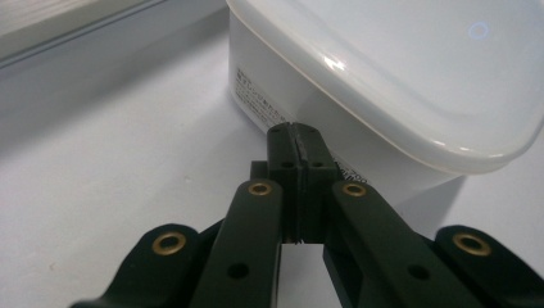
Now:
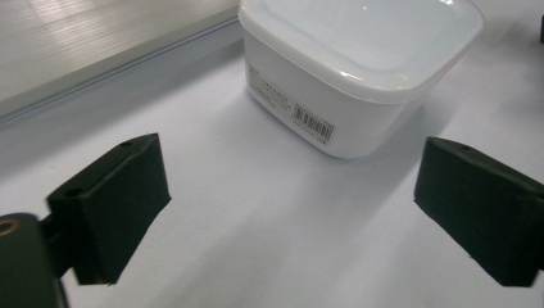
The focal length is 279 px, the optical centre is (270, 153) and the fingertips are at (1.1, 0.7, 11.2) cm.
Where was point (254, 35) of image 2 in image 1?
[254, 32]
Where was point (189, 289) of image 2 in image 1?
out of view
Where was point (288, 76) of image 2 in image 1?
[302, 101]
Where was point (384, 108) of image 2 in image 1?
[439, 174]
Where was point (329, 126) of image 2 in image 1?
[359, 178]
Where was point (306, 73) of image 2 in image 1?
[336, 107]
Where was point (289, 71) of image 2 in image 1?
[306, 96]
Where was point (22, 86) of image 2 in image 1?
out of view
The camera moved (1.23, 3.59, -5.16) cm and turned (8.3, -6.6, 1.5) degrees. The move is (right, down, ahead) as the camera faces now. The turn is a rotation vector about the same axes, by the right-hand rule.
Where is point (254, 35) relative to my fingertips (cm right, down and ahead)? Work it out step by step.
In image 1: (254, 32)
Lens distortion: small
Without the rotation = (254, 32) rotated by (-8.3, 6.6, -1.5) degrees = (284, 78)
Disparity in y = 78 − 35 = 43 px
Pixels from centre = 78 − 153 = -75 px
Depth = (focal length × move down − pixels from centre × move ahead) / disparity = (279 × 3.59 − (-75) × (-5.16)) / 43 = (1001.61 − 387) / 43 = 614.61 / 43 = 14.3 cm
Right of the camera = (x − centre x) × depth / focal length = (254 − 270) × 14.3 / 279 = -0.8 cm
Down from the camera = (y − centre y) × depth / focal length = (35 − 153) × 14.3 / 279 = -6.0 cm
From the fingertips = (right, down, depth) − fingertips = (-0.8, -6.0, 14.3) − (1.1, 0.7, 11.2) = (-1.9, -6.7, 3.1) cm
If I closed now, would that point be between the fingertips? no
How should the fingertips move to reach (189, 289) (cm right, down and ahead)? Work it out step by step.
In image 1: out of view, so can't triangulate
Depth ≈ 12.2 cm
Right of the camera = (x − centre x) × depth / focal length = (189 − 270) × 12.2 / 279 = -3.5 cm
Down from the camera = (y − centre y) × depth / focal length = (289 − 153) × 12.2 / 279 = 5.9 cm
From the fingertips = (right, down, depth) − fingertips = (-3.5, 5.9, 12.2) − (1.1, 0.7, 11.2) = (-4.6, 5.2, 1.0) cm
If I closed now, would that point be between the fingertips? no
